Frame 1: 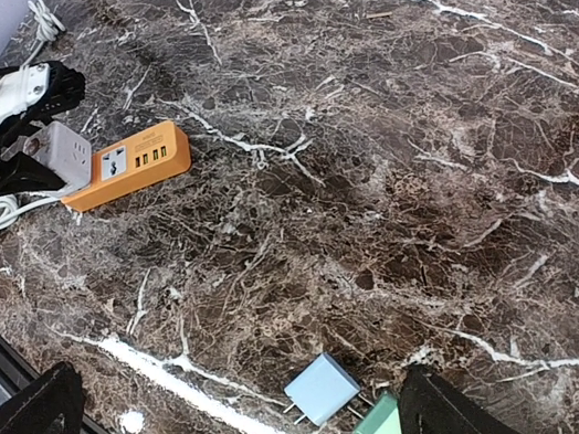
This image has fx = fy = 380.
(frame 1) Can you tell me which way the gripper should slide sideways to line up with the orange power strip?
left

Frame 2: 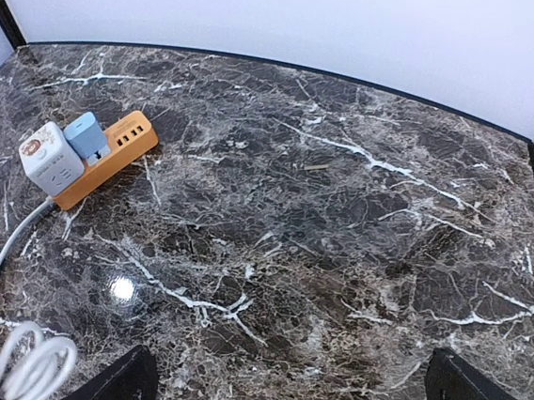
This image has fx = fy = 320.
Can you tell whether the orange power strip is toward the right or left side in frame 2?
left

